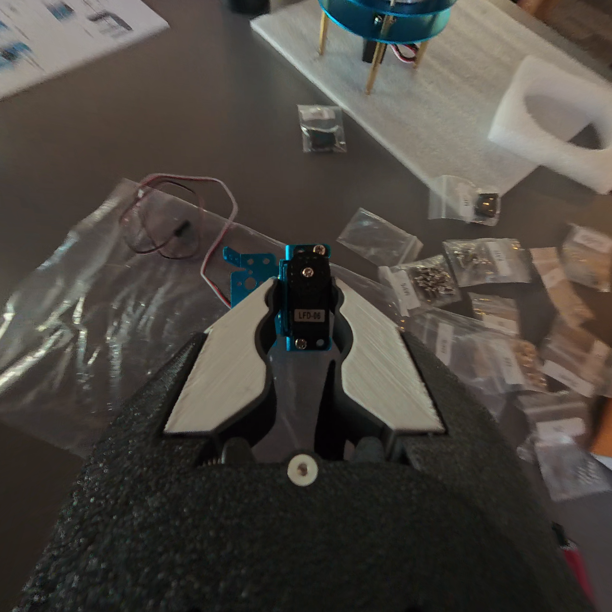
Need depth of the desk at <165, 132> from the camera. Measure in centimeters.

Depth: 22.5 centimeters.

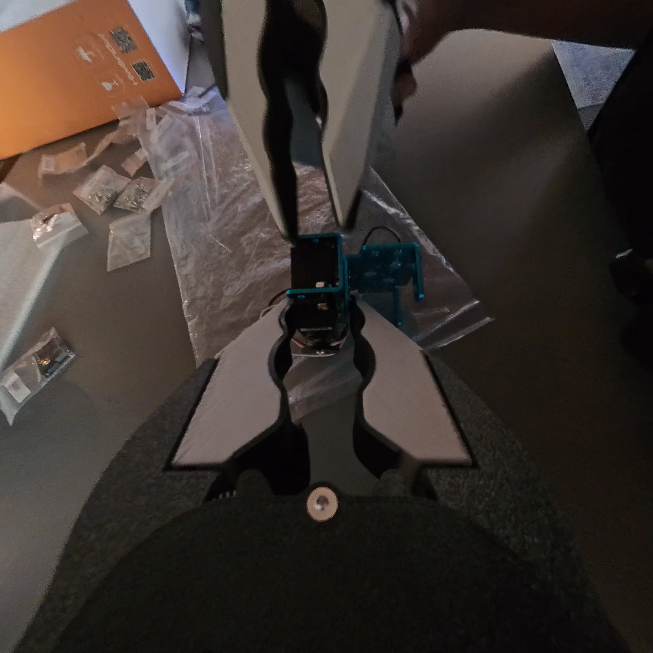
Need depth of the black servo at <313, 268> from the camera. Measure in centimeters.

Depth: 12.3 centimeters.

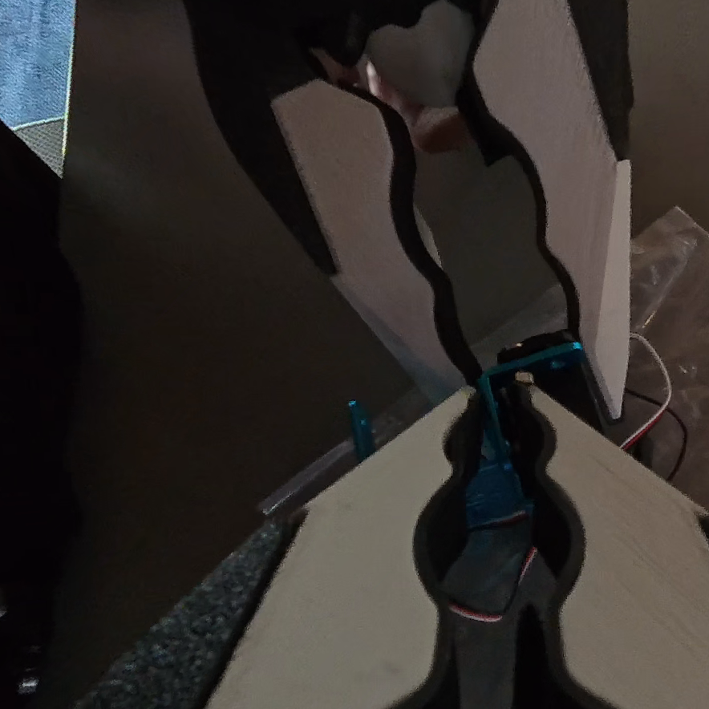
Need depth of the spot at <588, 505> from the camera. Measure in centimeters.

Depth: 8.9 centimeters.

